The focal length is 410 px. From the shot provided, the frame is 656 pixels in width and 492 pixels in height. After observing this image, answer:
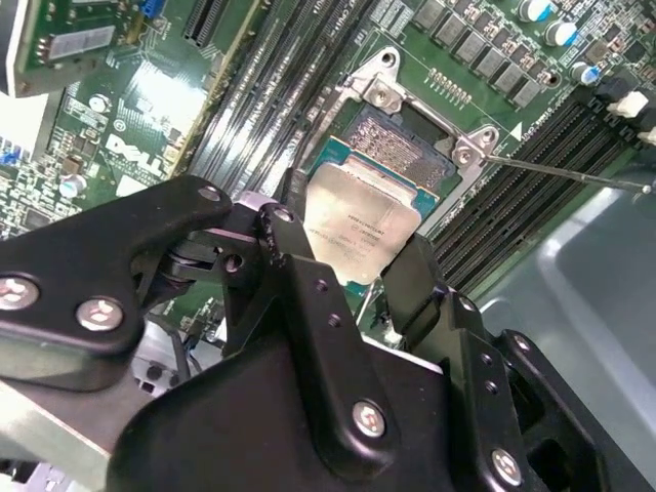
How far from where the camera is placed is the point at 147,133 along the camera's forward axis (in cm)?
18.2

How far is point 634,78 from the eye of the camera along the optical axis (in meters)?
0.158

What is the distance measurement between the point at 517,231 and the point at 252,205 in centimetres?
14.3

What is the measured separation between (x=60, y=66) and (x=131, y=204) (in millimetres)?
69

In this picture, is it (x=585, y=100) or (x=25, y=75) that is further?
(x=585, y=100)

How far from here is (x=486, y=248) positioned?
0.686 feet

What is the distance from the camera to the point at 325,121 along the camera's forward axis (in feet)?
0.581

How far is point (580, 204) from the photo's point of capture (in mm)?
197

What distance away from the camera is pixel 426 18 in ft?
0.492

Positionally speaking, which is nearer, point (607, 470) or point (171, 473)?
point (171, 473)

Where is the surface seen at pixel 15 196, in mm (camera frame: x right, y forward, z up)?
(-155, 200, 23)

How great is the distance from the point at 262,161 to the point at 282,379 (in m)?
0.133

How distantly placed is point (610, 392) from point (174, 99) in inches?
8.17

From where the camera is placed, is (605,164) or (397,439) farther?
(605,164)

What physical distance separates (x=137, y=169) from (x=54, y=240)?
134mm

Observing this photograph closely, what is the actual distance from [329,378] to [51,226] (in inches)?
2.19

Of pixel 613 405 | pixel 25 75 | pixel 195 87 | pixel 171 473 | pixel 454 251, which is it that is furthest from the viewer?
pixel 454 251

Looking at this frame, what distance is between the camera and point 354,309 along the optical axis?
0.235m

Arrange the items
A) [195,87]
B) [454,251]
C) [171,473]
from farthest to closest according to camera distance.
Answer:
1. [454,251]
2. [195,87]
3. [171,473]

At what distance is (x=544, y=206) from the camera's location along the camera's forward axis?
19.7 centimetres

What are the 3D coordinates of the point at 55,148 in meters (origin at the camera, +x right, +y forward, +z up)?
(-0.126, 0.187, 0.044)

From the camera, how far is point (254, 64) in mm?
164

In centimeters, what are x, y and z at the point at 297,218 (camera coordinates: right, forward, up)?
(-0.8, 11.8, 0.7)
